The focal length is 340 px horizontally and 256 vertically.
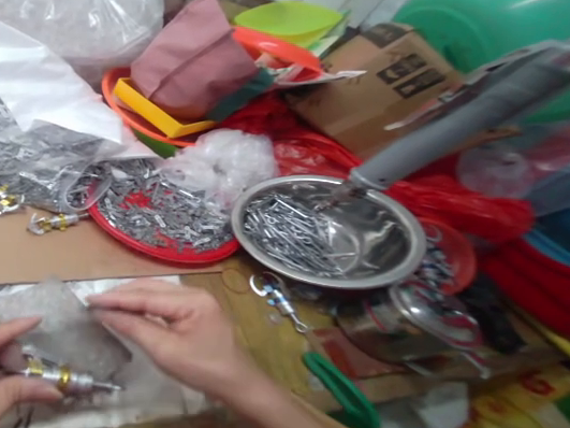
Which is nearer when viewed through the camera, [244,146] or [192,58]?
[192,58]

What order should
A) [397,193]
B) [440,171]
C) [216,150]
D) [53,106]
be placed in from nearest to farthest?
[53,106]
[216,150]
[397,193]
[440,171]

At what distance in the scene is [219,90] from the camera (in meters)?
0.43

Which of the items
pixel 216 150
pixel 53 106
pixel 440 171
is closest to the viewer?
pixel 53 106

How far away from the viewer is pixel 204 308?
22.8 centimetres

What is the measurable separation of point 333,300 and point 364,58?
42.3cm

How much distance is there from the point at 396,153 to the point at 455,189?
398mm

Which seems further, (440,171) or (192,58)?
(440,171)

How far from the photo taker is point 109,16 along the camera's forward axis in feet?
1.24

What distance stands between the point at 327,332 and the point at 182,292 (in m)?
0.28

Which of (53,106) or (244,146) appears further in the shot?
(244,146)

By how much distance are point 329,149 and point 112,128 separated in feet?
1.20

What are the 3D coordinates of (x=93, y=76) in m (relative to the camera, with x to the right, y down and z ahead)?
(-0.275, -0.289, 0.452)

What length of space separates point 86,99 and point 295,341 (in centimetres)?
47.8

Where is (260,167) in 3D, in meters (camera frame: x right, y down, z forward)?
(-0.032, -0.090, 0.536)

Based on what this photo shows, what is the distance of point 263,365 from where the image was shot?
1.296 feet

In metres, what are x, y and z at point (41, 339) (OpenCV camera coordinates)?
(-0.164, 0.126, 0.214)

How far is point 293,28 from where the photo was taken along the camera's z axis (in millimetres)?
680

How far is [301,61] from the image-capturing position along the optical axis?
51.8cm

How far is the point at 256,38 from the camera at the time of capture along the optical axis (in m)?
0.47

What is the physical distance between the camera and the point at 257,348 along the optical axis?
1.328ft

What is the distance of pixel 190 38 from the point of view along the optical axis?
394 millimetres

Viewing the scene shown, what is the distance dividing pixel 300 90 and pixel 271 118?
0.232ft
